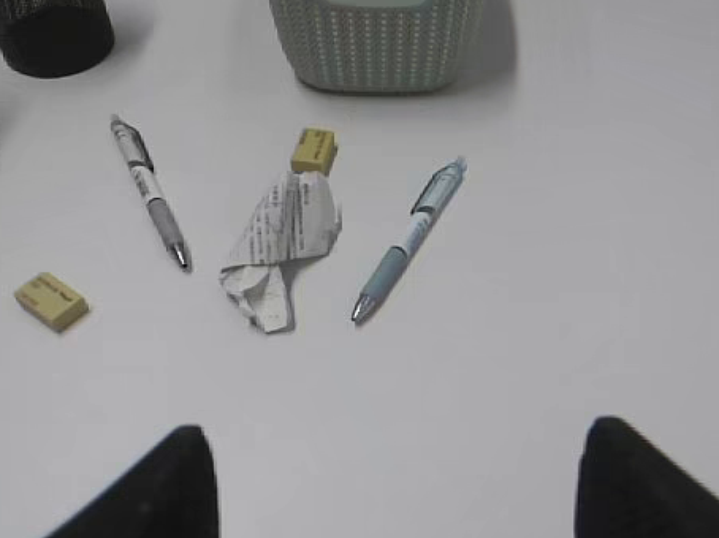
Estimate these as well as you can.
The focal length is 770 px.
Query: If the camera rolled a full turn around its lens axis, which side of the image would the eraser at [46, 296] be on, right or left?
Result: left
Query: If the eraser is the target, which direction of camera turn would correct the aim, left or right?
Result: left
